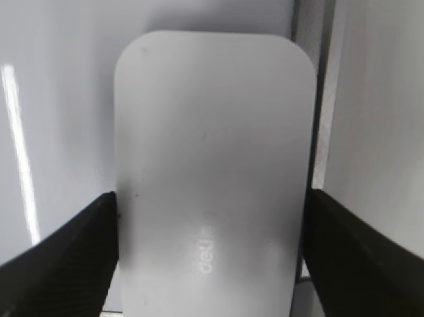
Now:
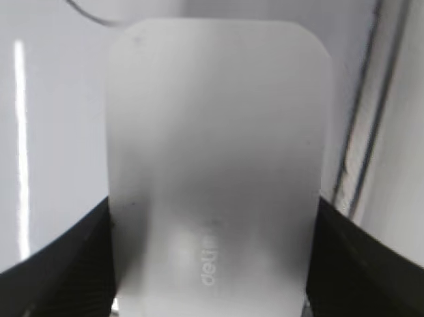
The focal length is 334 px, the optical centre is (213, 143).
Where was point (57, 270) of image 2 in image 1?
on the gripper
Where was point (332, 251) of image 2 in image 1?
on the gripper
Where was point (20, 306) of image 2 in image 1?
on the gripper
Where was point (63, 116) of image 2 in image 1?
out of view
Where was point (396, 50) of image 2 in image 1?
out of view
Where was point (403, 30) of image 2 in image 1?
out of view
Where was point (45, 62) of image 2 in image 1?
out of view
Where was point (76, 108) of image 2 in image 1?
out of view
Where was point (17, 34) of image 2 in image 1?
out of view
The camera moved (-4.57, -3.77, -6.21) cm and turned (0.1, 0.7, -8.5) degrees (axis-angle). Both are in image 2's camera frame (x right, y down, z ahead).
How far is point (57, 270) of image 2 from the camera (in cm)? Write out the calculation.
Same point in image 1: it moves with the camera, so can't triangulate
Depth by eye ≈ 7.2 cm
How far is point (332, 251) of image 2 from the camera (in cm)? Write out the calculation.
Same point in image 1: it moves with the camera, so can't triangulate
Depth by eye ≈ 8.8 cm
